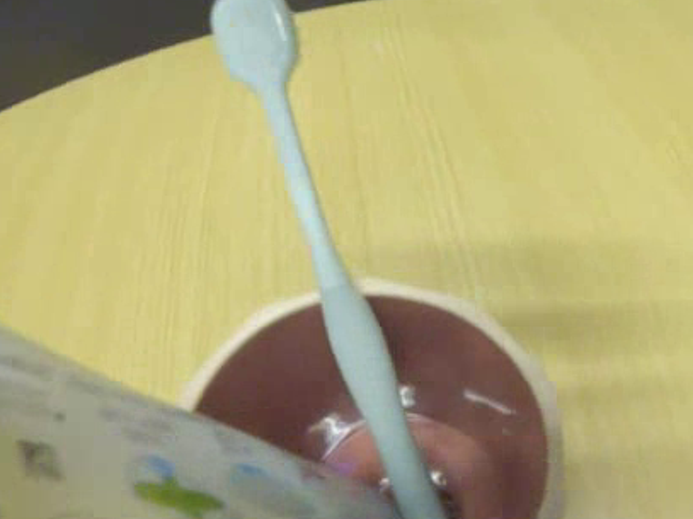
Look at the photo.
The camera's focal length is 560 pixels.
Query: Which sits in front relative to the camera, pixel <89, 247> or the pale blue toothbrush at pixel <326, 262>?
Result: pale blue toothbrush at pixel <326, 262>
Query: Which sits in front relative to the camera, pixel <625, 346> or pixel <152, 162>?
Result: pixel <625, 346>
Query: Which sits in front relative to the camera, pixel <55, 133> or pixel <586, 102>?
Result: pixel <586, 102>
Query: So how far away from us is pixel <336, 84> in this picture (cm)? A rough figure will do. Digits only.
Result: 36
